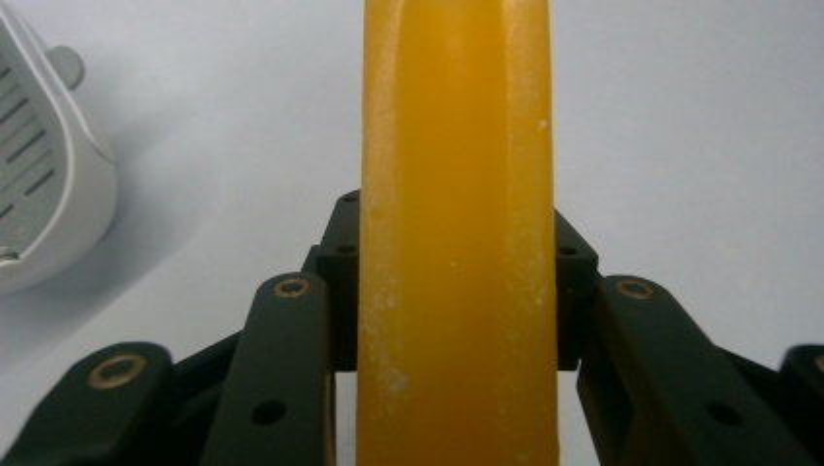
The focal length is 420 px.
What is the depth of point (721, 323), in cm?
20.2
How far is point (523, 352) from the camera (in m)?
0.07
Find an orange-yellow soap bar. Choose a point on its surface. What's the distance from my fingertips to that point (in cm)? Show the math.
Where the fingertips would meet: at (430, 214), depth ≈ 10.8 cm
Orange-yellow soap bar: at (455, 325), depth ≈ 7.0 cm
Forward = object depth - fingertip depth = 7.0 - 10.8 = -3.8 cm
Right of the fingertips ≈ 0.3 cm
Down from the fingertips ≈ 2.0 cm
Distance = √(forward² + right² + down²) = √((-3.8)² + 0.3² + 2.0²) = 4.3 cm
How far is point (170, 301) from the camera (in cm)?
18.6
